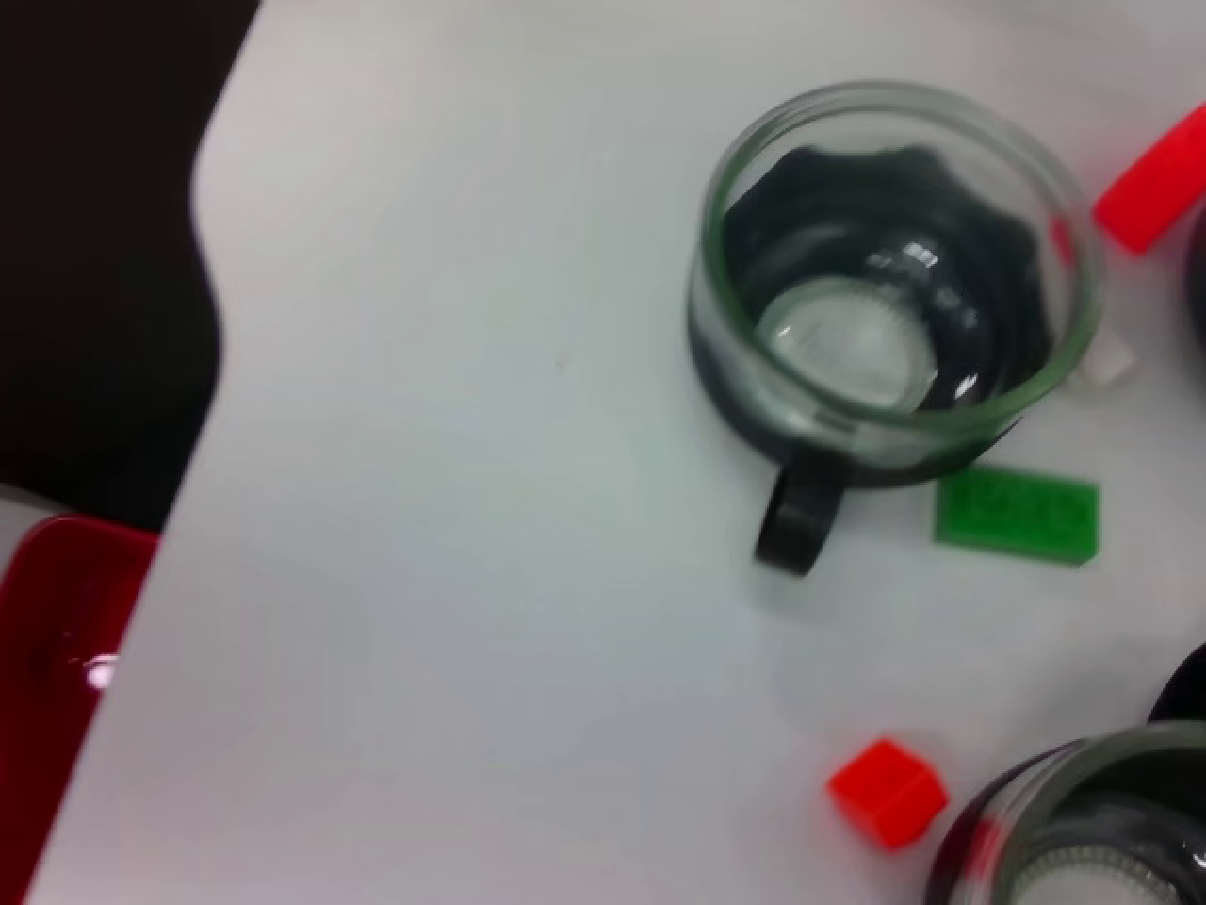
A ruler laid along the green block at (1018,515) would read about 0.04 meters.
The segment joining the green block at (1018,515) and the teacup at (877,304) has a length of 0.06 meters.
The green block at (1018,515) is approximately 0.02 meters in width.
